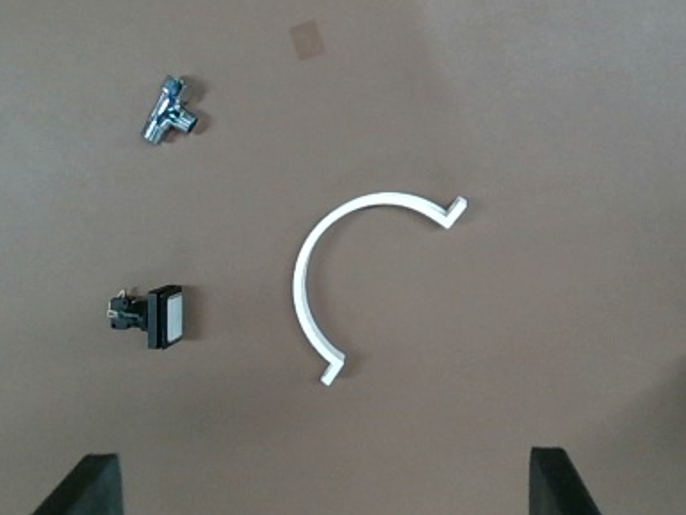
Side offset from my fingertips to the white curved clip?
(a) right by 7.1cm
(b) left by 7.1cm
(a) right by 7.1cm
From the tips of the fingers, how far forward along the approach axis is the white curved clip?
(a) 26.9cm
(b) 16.9cm
(c) 10.7cm
(d) 42.7cm
(d) 42.7cm
